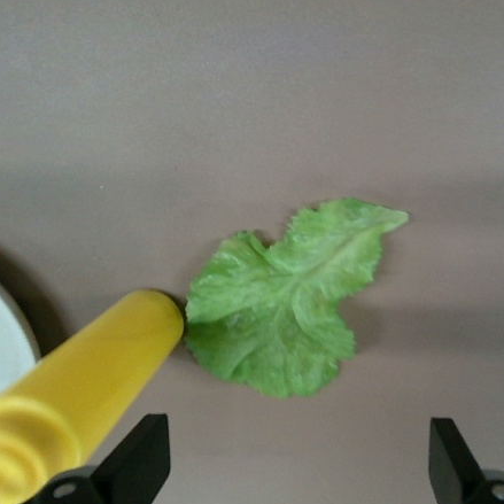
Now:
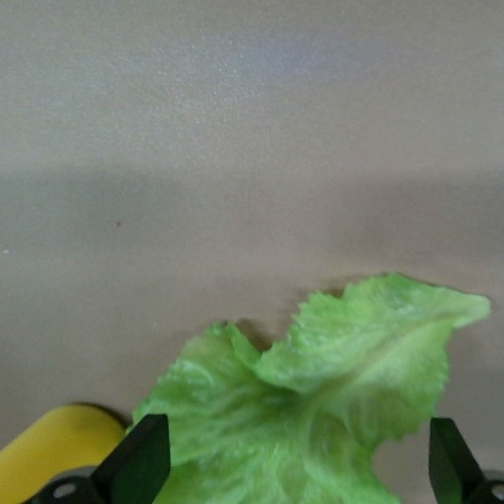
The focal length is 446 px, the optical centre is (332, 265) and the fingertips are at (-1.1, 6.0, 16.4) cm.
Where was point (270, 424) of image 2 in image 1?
[274, 294]
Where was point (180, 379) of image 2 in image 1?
[220, 262]
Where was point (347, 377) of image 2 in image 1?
[322, 263]
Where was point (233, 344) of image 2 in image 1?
[251, 243]
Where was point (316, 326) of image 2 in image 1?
[302, 230]
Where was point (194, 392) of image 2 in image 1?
[228, 269]
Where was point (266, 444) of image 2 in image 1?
[271, 310]
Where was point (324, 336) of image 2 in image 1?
[307, 236]
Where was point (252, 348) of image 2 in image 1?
[262, 246]
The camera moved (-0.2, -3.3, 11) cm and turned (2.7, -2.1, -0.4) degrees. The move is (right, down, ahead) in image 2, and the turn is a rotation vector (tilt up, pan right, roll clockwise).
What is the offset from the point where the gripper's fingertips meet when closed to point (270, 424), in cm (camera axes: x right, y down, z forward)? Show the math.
In image 1: (274, 294)
Lens distortion: small
Without the rotation = (274, 294) rotated by (-2.7, 2.1, 0.4) degrees = (290, 315)
Disparity in y = 315 - 424 = -109 px
Pixels from centre = 315 - 265 = 50 px
Depth = (focal length * move down - pixels from centre * move ahead) / disparity = (446 * (-3.3) - 50 * 11) / (-109) = (-1471.8 - 550) / (-109) = -2021.8 / (-109) = 18.5 cm
Right of the camera = (x - centre x) * depth / focal length = (270 - 332) * 18.5 / 446 = -2.6 cm
Down from the camera = (y - centre y) * depth / focal length = (424 - 265) * 18.5 / 446 = 6.6 cm
Offset = (right, down, depth) - fingertips = (-2.6, 6.6, 18.5) - (-1.1, 6.0, 16.4) = (-1.5, 0.6, 2.1) cm
Between the fingers? no
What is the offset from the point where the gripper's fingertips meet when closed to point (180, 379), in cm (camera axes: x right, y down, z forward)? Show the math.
In image 1: (220, 262)
Lens distortion: small
Without the rotation = (220, 262) rotated by (-2.7, 2.1, 0.4) degrees = (237, 282)
Disparity in y = 282 - 379 = -97 px
Pixels from centre = 282 - 265 = 17 px
Depth = (focal length * move down - pixels from centre * move ahead) / disparity = (446 * (-3.3) - 17 * 11) / (-97) = (-1471.8 - 187) / (-97) = -1658.8 / (-97) = 17.1 cm
Right of the camera = (x - centre x) * depth / focal length = (180 - 332) * 17.1 / 446 = -5.8 cm
Down from the camera = (y - centre y) * depth / focal length = (379 - 265) * 17.1 / 446 = 4.4 cm
Offset = (right, down, depth) - fingertips = (-5.8, 4.4, 17.1) - (-1.1, 6.0, 16.4) = (-4.7, -1.6, 0.7) cm
Between the fingers? maybe
